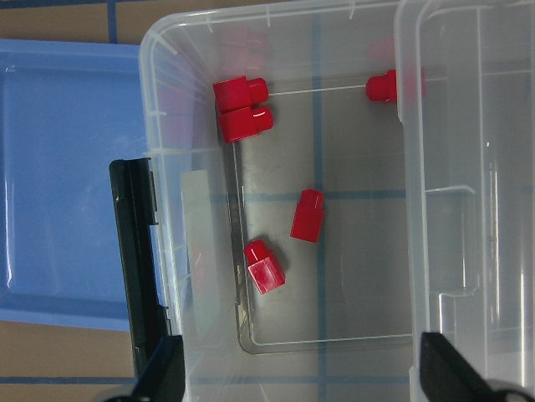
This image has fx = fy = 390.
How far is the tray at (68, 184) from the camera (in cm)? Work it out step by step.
True size ≈ 33.5 cm
Edges: (73, 43), (73, 326)
Apparent size = 326 - 43 = 283 px
Distance = focal length * true size / apparent size = 390 * 33.5 / 283 = 46.2 cm
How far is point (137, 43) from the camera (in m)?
0.456
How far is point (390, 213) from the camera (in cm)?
46.4
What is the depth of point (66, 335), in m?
0.499
